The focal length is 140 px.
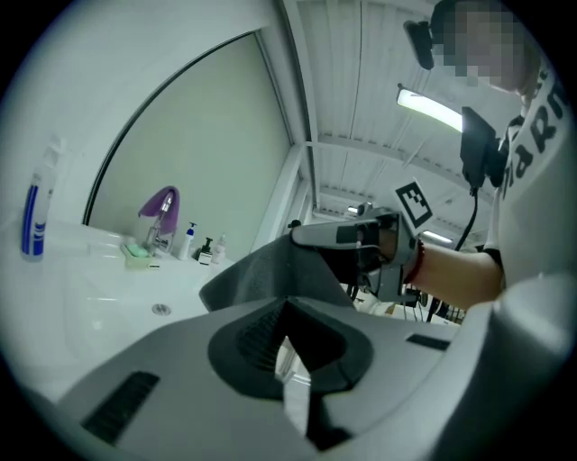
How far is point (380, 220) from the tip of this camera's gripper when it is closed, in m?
0.118

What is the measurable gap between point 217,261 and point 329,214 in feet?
12.796

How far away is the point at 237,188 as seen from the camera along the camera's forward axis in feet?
3.645

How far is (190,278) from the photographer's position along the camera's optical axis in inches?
20.51

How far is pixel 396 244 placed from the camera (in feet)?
0.394

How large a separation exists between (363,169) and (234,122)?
7.855 ft

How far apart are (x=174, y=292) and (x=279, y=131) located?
71.57 inches

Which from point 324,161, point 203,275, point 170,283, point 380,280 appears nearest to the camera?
point 380,280

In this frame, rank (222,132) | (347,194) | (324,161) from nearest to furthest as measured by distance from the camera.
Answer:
(222,132)
(324,161)
(347,194)

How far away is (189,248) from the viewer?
514 millimetres

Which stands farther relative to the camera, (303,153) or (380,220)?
(303,153)

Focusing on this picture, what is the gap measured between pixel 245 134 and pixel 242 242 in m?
1.045

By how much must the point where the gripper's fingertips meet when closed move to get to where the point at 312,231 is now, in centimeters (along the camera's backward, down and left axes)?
(-4.3, -5.1, -2.0)

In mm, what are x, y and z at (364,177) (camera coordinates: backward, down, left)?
(-2491, -1073, -1590)

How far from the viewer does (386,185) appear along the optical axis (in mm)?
2435

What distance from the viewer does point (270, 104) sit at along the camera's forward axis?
111.4 centimetres

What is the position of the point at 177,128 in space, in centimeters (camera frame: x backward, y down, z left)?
(-47.9, -51.8, 56.2)

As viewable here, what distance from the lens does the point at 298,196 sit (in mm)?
2744

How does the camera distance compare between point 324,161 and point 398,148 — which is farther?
point 324,161

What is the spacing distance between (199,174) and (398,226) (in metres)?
0.958

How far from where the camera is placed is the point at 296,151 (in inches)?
73.15

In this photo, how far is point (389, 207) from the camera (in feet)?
0.450

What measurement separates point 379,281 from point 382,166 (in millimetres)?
2710

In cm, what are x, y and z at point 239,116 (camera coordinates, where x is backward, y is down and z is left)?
(-82.7, -86.4, 36.6)

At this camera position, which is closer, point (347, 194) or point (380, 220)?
point (380, 220)

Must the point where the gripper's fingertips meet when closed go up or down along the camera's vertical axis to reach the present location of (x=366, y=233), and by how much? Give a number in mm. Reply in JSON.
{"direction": "up", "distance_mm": 49}

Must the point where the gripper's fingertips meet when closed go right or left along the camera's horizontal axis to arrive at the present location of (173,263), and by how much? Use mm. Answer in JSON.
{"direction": "left", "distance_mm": 462}
